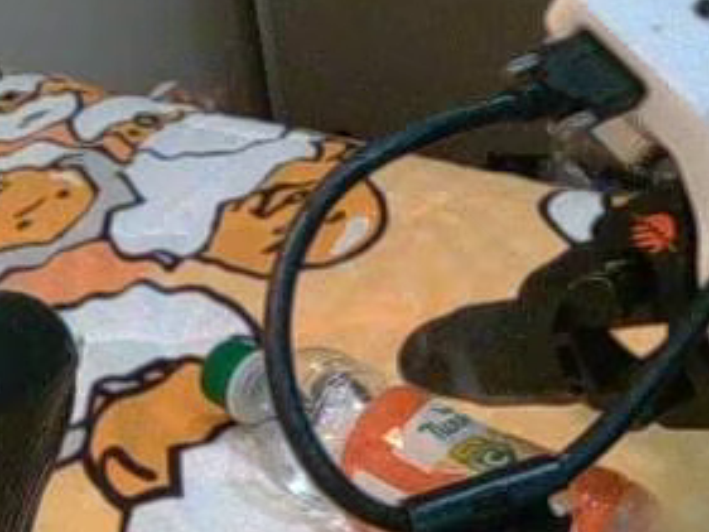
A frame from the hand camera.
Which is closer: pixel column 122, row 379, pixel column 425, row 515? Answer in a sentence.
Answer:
That's pixel column 425, row 515.
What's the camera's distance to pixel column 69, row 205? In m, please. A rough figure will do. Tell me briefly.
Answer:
Maybe 0.61 m.
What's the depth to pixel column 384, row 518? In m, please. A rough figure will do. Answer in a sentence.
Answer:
The camera is 0.18 m from pixel column 384, row 518.
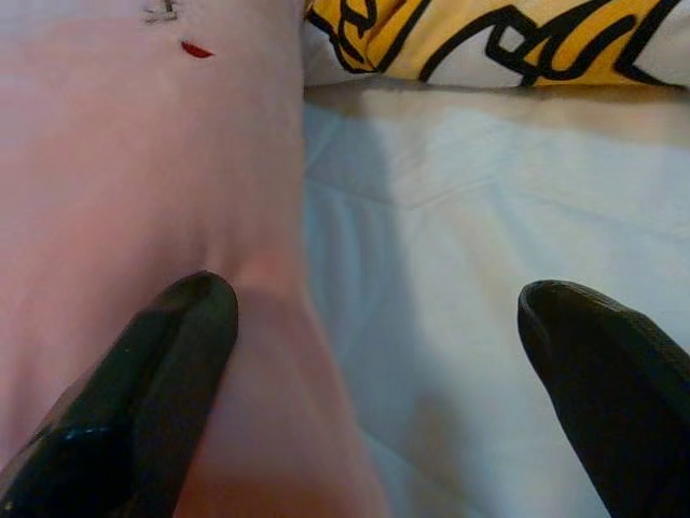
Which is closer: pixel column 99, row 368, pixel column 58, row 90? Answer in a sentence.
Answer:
That's pixel column 99, row 368.
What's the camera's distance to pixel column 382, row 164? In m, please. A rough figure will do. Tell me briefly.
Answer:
Maybe 0.23 m.
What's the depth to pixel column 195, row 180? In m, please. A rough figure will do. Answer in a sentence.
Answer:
The camera is 0.11 m from pixel column 195, row 180.
